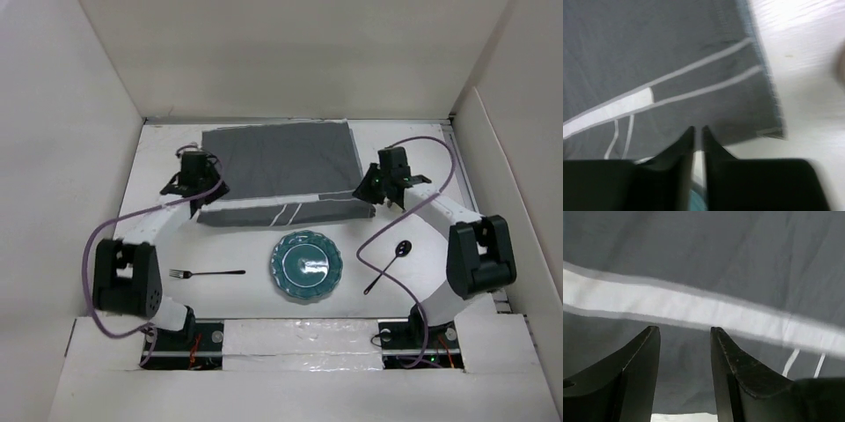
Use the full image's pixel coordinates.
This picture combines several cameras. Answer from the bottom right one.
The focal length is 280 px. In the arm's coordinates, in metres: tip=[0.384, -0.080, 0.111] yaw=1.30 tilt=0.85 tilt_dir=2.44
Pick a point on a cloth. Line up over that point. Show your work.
Cloth: at (750, 232)
Spot straight below the gripper: (640, 307)
Error right in the image ≈ 0.104 m
Error up in the image ≈ 0.063 m
Image right, in the arm's axes = (cos(yaw), sin(yaw)) = (cos(1.30), sin(1.30)) = (0.267, 0.964)
Image up, in the arm's axes = (-sin(yaw), cos(yaw)) = (-0.964, 0.267)
Move = error right * image right + error up * image up = 0.104 * (0.267, 0.964) + 0.063 * (-0.964, 0.267) = (-0.033, 0.117) m
New position = tip + move = (0.384, -0.080) + (-0.033, 0.117) = (0.351, 0.037) m
Distance to move = sqrt((-0.033)^2 + 0.117^2) = 0.122 m
Lined up already (within 0.02 m)? 0.122 >= 0.02, so no
